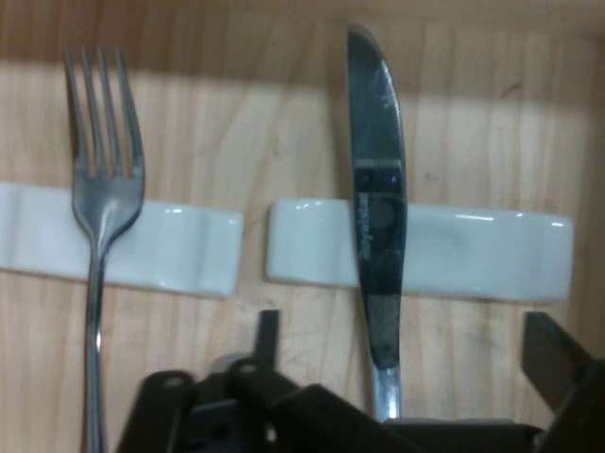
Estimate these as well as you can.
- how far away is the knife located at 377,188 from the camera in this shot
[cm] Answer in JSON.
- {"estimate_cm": 22.4}
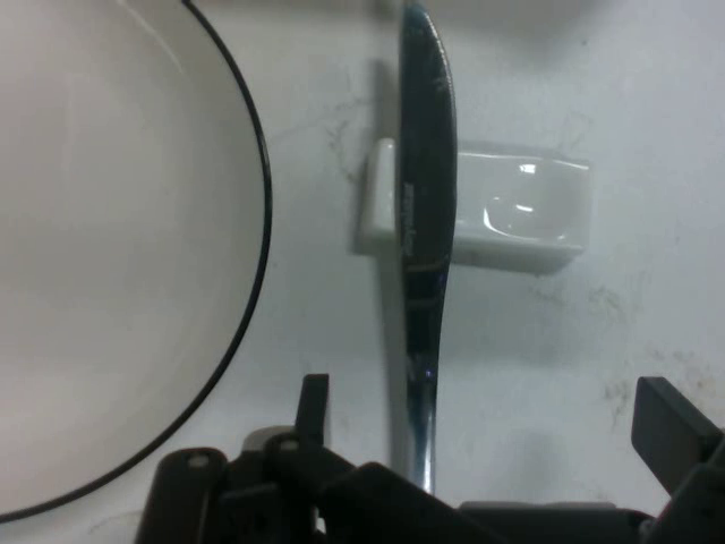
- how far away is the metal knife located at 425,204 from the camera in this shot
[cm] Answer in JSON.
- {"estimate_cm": 21.1}
